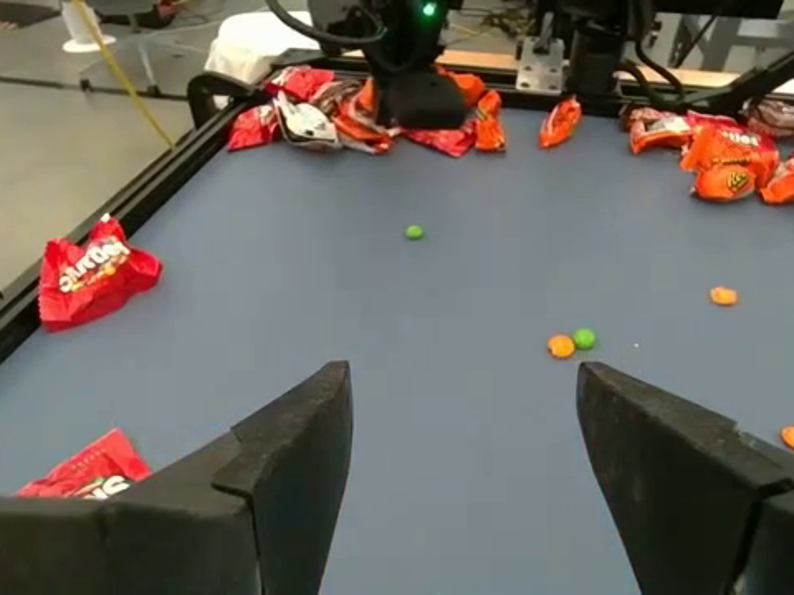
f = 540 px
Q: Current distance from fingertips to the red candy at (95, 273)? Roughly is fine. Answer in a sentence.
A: From the fingertips, the distance to the red candy at (95, 273) comes to 0.33 m.
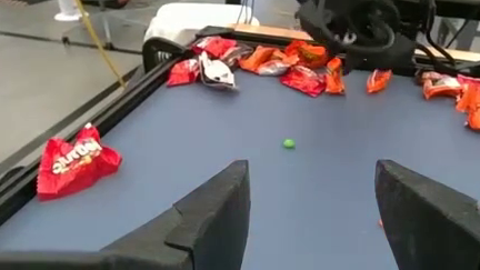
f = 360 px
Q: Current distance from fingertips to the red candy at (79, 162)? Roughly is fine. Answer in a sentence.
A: From the fingertips, the distance to the red candy at (79, 162) comes to 0.32 m.
